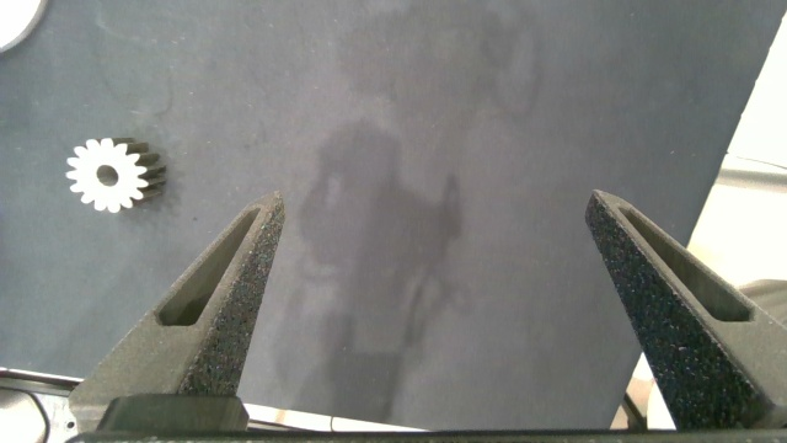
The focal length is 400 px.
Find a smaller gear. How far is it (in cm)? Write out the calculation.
Pixel: (116, 174)
Opposite edges: (116, 138), (116, 212)
Size in pixels = 212 - 138 = 74 px
Physical size ≈ 5.1 cm
Distance = focal length · physical size / size in pixels = 400 · 5.1 / 74 = 27.6 cm
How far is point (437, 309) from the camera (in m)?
0.353
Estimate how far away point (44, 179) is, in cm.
29.5
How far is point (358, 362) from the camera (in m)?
0.357
